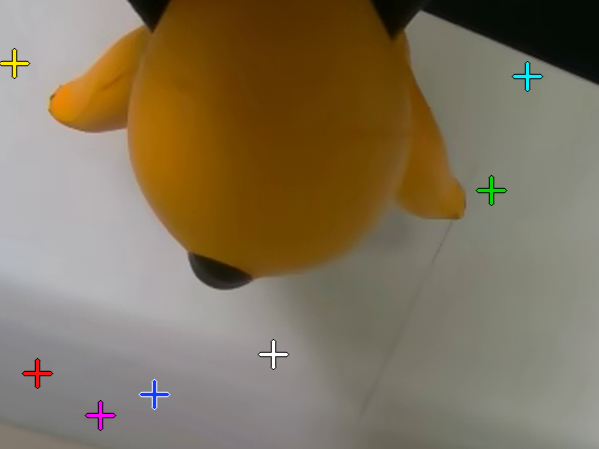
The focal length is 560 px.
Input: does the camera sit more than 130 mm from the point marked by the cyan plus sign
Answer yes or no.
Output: Yes
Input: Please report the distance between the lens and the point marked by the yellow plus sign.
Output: Roughly 176 mm
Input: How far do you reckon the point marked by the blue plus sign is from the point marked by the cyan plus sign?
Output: Roughly 179 mm
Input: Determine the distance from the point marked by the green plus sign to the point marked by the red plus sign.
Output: Roughly 183 mm
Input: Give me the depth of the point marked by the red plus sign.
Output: Roughly 213 mm
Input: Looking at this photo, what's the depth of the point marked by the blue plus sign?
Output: Roughly 219 mm
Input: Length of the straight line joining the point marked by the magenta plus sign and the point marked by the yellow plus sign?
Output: Roughly 134 mm
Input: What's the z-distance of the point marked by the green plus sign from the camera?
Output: Roughly 198 mm
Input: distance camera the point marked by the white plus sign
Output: Roughly 216 mm
